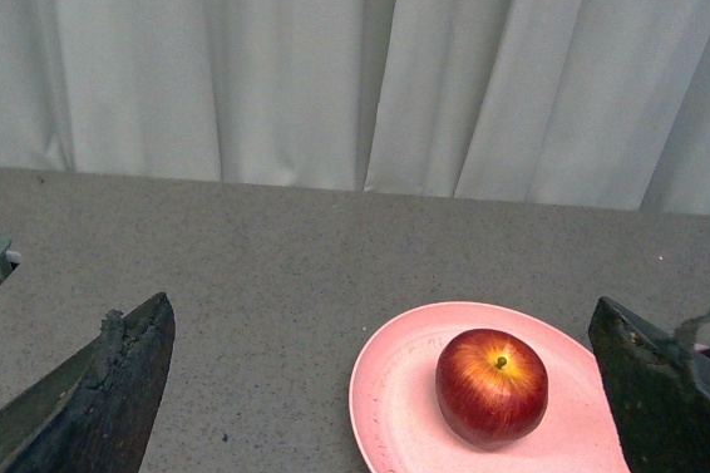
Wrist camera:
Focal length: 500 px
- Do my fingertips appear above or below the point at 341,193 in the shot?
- below
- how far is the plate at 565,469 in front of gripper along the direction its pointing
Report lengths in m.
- approximately 0.143 m
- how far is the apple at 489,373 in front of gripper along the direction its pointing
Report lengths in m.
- approximately 0.168 m
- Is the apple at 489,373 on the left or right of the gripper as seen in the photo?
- right
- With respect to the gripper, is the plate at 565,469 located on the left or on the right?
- right
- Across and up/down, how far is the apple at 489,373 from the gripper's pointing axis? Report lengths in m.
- right by 0.100 m; down by 0.198 m
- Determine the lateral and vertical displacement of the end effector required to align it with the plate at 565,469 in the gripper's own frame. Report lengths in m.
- right by 0.160 m; down by 0.270 m
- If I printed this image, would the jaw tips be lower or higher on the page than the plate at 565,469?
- higher
